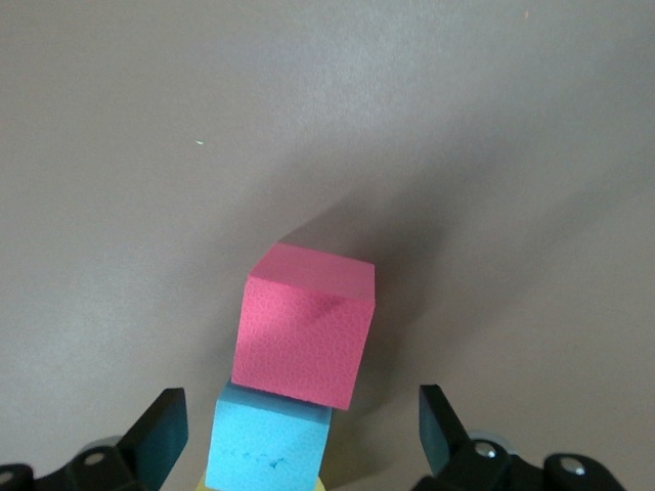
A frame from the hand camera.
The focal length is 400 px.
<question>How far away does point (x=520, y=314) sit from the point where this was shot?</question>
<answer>about 0.233 meters</answer>
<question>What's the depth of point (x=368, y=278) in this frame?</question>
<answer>about 0.208 meters</answer>
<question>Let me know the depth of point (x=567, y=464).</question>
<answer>about 0.095 meters</answer>
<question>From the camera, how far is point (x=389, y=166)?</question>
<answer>about 0.217 meters</answer>
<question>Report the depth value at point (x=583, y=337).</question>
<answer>about 0.233 meters</answer>
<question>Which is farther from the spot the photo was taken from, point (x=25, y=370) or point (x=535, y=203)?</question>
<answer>point (x=25, y=370)</answer>
